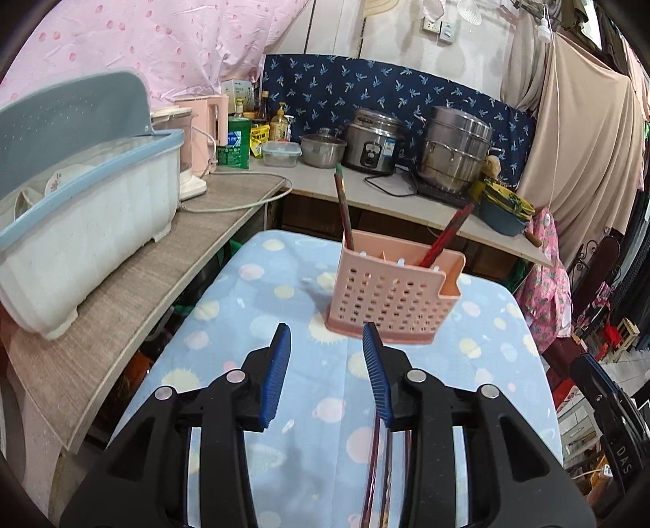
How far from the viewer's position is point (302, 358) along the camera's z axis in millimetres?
330

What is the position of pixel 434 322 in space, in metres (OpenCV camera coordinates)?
(0.166, 0.091, 0.350)

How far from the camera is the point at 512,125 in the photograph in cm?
84.4

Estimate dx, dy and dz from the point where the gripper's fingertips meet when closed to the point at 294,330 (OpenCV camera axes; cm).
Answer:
(-4.7, 6.7, 23.6)

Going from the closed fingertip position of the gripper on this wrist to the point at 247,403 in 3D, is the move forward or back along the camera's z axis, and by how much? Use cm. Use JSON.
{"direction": "back", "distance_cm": 6.3}

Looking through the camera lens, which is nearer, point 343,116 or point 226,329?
point 226,329

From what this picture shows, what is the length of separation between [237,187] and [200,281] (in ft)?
0.97

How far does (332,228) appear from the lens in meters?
0.91

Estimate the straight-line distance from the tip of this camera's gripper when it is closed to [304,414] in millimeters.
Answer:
202

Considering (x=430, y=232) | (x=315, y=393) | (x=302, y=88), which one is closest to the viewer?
(x=315, y=393)

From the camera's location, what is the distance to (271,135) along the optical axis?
1.00 meters

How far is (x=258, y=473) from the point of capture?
0.635ft

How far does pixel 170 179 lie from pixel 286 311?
0.29 meters

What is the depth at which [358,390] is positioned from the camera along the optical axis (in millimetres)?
299

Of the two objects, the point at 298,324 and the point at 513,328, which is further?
the point at 513,328

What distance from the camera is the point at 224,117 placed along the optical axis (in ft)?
1.84

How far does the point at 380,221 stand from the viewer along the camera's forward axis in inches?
32.56

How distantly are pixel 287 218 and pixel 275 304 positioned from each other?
0.56 m

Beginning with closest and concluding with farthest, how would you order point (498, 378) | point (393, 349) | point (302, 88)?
point (393, 349)
point (498, 378)
point (302, 88)

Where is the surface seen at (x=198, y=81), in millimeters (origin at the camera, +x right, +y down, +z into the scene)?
(-441, -629, 608)

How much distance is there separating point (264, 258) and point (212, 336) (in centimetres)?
20.6

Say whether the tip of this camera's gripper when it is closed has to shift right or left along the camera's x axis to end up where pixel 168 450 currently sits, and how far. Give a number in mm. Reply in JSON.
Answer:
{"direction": "left", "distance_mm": 43}

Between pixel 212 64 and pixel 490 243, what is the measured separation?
3.917 ft

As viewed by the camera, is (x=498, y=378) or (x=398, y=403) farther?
(x=498, y=378)

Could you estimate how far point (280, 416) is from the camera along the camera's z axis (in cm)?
25.6

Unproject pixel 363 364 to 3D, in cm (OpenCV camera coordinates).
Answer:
(5.4, 14.4, 33.3)

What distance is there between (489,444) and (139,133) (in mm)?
601
